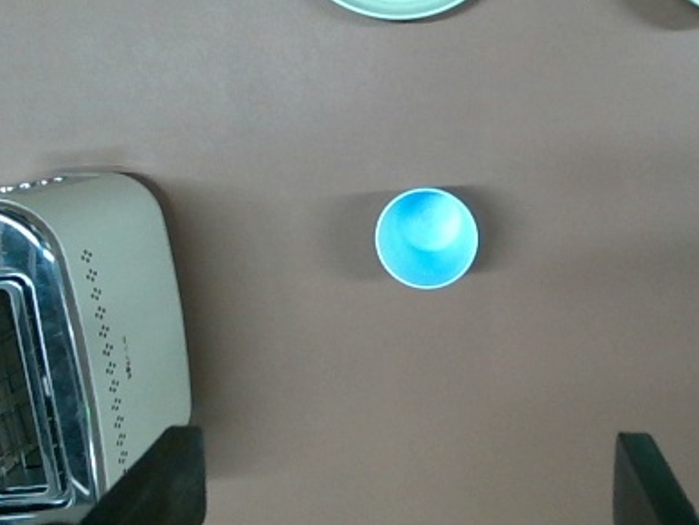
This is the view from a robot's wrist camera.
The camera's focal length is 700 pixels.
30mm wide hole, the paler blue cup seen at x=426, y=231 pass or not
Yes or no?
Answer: no
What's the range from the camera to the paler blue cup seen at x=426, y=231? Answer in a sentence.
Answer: The paler blue cup seen at x=426, y=231 lies at roughly 601mm from the camera.
